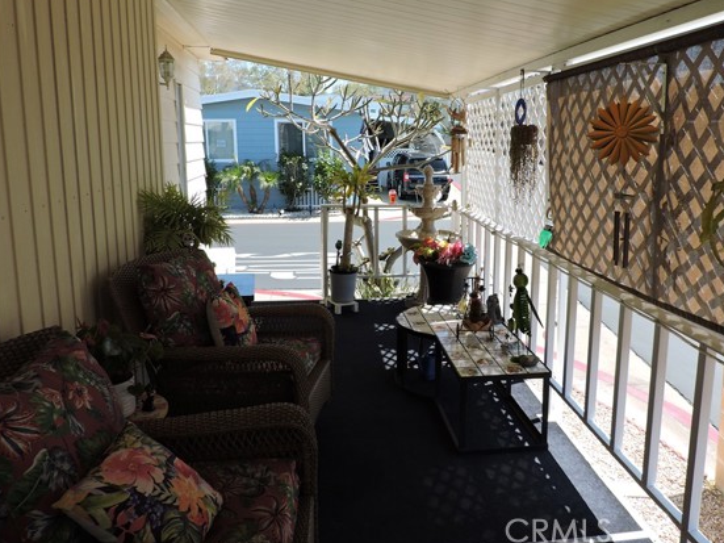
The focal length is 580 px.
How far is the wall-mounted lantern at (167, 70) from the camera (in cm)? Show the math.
Opposite edges: (167, 50), (167, 87)
Real size ≈ 28.6 cm
Apparent size = 87 − 50 = 37 px
Distance from the camera = focal length × real size ÷ apparent size = 580 × 28.6 ÷ 37 = 448.3 cm
